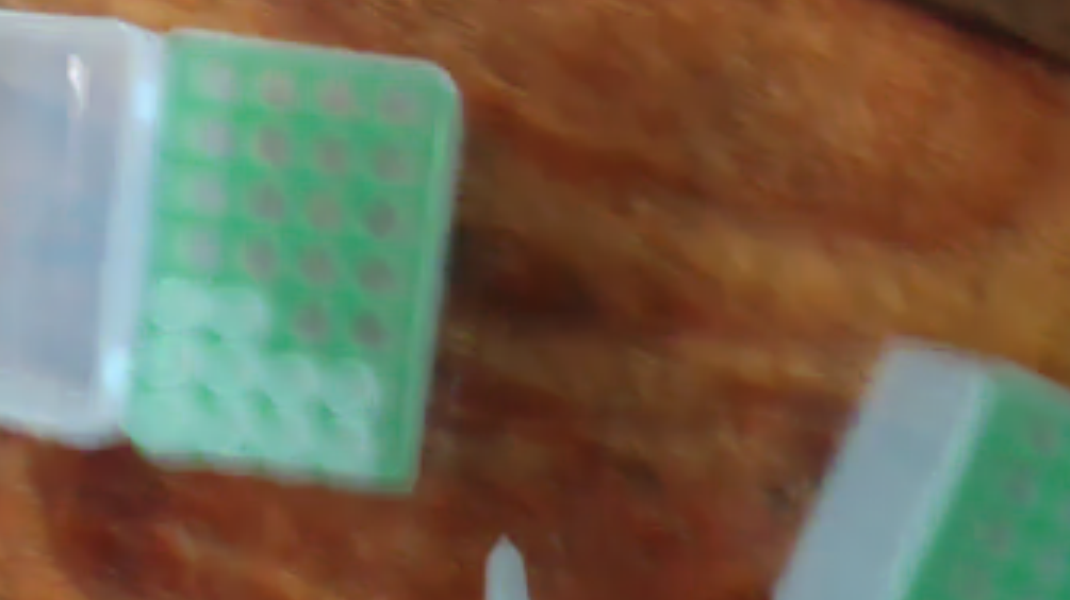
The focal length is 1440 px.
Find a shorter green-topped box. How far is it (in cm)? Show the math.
Pixel: (161, 202)
Edges: (125, 434), (177, 32)
Apparent size = sqrt((177 - 125)**2 + (434 - 32)**2) = 405 px
Real size ~ 12.2 cm
Distance from the camera = focal length * real size / apparent size = 1440 * 12.2 / 405 = 43.4 cm
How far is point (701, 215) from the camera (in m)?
0.57
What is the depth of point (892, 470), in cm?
51.3
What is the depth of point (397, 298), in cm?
43.4
